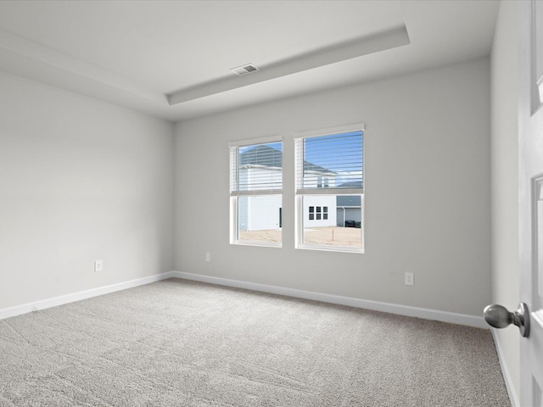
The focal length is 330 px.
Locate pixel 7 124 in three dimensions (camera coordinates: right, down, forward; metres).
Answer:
(-2.67, -0.80, 3.31)

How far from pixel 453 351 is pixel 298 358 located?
1197 mm

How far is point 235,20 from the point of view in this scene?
105 inches

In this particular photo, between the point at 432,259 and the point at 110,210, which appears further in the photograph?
the point at 110,210

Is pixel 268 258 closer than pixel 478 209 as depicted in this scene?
No

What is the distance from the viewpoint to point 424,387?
204cm

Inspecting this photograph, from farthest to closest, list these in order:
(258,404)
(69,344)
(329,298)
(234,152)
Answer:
(234,152) > (329,298) > (69,344) > (258,404)

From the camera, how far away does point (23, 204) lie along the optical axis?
3.43 m

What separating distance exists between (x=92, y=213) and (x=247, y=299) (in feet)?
7.22

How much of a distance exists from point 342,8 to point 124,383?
304 cm

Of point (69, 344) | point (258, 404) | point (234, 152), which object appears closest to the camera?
point (258, 404)

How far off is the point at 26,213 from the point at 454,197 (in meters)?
4.33

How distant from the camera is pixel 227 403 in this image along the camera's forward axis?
1875mm

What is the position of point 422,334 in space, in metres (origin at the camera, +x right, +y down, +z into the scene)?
(1.30, 1.14, 2.84)

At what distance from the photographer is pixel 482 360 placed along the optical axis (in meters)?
2.36

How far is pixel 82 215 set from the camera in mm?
3979

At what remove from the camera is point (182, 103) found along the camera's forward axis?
427cm

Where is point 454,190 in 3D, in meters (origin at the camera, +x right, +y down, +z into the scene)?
(1.74, -0.12, 3.12)

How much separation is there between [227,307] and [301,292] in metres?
0.93

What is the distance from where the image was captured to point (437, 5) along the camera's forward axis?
230cm

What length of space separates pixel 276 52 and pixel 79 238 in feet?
10.2

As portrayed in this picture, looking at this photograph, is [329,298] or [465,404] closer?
[465,404]

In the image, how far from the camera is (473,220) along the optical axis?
3.03 metres
